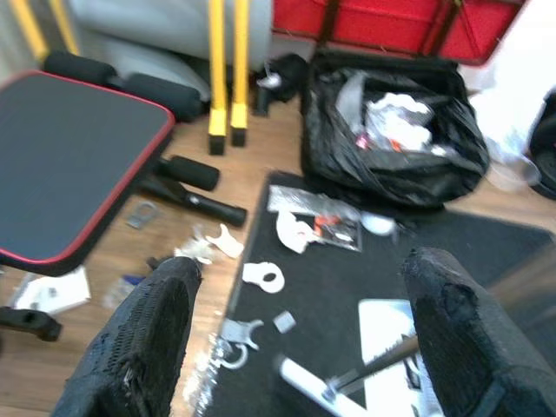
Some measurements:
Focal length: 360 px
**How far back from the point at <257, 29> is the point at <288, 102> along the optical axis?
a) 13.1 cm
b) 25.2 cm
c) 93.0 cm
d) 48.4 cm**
b) 25.2 cm

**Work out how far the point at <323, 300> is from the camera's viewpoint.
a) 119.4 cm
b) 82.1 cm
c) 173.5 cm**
b) 82.1 cm

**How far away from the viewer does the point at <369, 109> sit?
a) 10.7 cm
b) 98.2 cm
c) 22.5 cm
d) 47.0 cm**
b) 98.2 cm

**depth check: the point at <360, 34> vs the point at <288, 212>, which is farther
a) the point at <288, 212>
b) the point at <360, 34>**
b) the point at <360, 34>

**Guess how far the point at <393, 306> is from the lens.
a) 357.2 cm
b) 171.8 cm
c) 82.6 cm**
c) 82.6 cm

